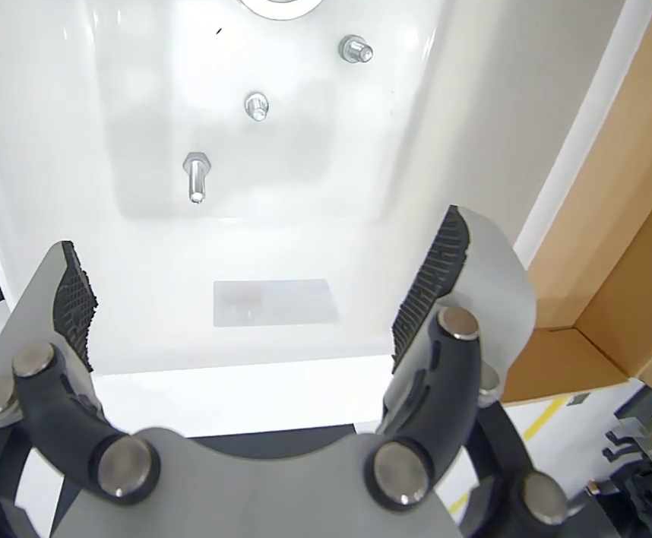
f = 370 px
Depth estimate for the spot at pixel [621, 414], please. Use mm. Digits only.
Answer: 2676
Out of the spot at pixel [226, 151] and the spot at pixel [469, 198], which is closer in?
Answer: spot at pixel [226, 151]
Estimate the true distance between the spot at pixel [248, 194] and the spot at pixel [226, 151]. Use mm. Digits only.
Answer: 31
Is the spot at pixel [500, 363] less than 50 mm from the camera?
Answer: nope
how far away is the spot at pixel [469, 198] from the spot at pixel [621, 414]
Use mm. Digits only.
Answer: 3214
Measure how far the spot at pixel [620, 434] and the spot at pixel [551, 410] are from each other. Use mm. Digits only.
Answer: 983
